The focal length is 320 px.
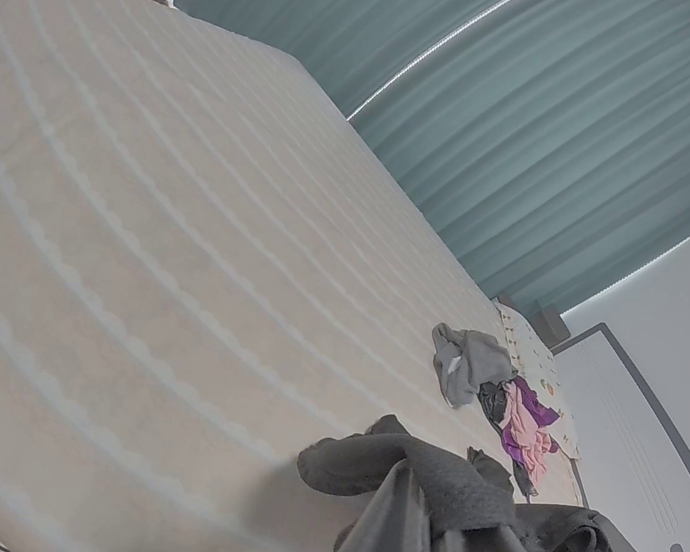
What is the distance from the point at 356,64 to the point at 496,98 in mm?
728

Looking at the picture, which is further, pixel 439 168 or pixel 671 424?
pixel 439 168

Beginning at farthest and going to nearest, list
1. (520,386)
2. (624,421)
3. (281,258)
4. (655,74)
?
(655,74) > (624,421) > (520,386) > (281,258)

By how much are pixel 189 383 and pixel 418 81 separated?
165.5 cm

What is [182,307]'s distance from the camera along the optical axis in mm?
314

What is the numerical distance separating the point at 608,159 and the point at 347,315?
1696 millimetres

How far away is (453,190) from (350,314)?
4.388 ft

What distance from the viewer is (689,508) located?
1.408 ft

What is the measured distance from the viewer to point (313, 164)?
75.9 cm

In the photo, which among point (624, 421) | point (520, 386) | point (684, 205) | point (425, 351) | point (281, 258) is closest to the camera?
point (281, 258)

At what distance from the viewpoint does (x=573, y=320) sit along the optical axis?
1.548 m

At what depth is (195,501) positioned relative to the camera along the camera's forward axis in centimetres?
21.2

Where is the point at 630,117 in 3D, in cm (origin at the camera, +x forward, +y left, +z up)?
(112.2, -141.1, 89.2)

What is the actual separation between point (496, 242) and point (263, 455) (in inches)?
66.87

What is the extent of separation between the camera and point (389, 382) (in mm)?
482

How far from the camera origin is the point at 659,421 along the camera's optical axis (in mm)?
728

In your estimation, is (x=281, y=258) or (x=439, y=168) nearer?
(x=281, y=258)

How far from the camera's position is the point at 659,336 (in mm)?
973

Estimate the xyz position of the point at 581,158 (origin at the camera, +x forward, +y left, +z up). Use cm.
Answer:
(131.2, -119.5, 65.6)

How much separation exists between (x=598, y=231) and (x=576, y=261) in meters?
0.228

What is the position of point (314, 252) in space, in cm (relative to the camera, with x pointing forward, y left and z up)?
(54.7, 5.2, 4.0)

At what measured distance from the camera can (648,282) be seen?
1249 mm

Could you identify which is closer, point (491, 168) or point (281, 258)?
point (281, 258)
